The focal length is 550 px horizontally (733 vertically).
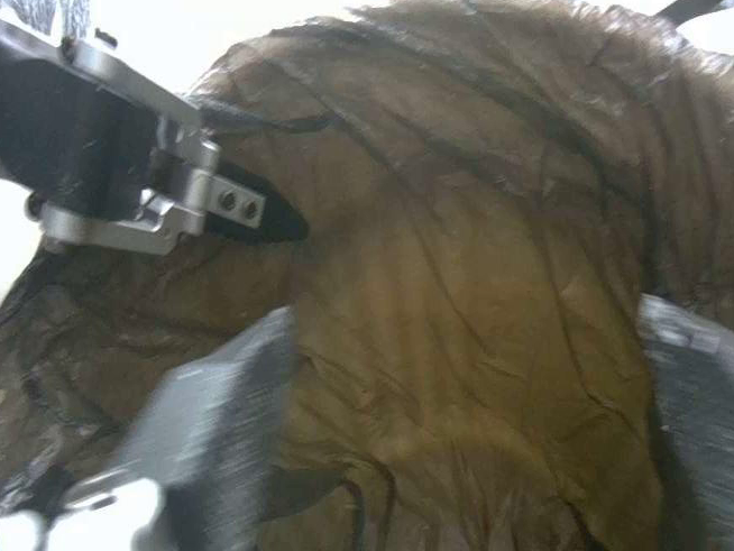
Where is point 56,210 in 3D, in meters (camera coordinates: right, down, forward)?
(-0.094, -0.015, 0.178)

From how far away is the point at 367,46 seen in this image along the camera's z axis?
21.2 centimetres

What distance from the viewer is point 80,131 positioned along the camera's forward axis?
0.573ft

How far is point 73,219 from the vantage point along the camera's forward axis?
17.9cm

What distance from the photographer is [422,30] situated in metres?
0.207

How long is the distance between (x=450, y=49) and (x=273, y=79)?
0.068 metres

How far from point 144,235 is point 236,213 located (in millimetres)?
38

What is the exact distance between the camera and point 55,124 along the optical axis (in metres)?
0.173

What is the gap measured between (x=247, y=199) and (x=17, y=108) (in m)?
0.077

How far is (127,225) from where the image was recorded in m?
0.188

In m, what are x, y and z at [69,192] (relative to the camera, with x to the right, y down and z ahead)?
(-0.090, -0.019, 0.177)

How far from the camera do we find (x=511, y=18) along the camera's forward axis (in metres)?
0.199

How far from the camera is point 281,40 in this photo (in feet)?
0.688

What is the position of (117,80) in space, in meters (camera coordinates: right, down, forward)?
(-0.076, -0.045, 0.180)

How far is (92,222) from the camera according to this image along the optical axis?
182 millimetres

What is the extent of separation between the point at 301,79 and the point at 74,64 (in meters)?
0.076
